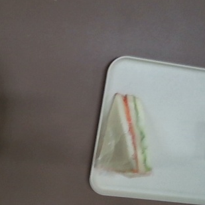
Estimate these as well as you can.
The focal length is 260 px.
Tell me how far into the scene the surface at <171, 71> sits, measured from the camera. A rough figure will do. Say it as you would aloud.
forty-nine centimetres
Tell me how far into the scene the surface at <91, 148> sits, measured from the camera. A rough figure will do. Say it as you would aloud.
forty-nine centimetres
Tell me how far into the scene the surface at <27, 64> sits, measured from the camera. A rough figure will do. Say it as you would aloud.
forty-four centimetres
